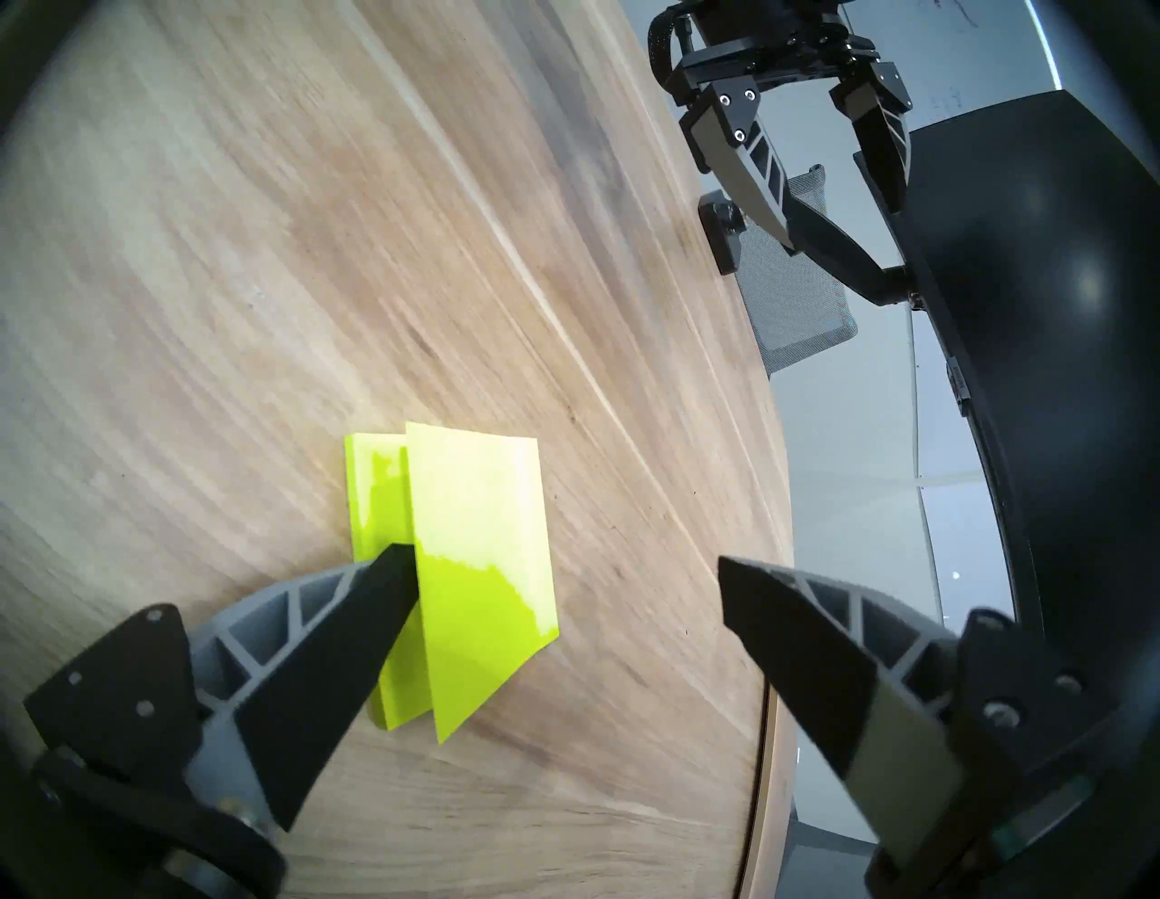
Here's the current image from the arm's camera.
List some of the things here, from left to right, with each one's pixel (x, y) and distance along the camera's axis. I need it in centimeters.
yellow sticky note pad: [379, 502]; 11.5 cm
yellow sticky note pad: [483, 563]; 13.6 cm
gray mesh chair: [796, 311]; 110.9 cm

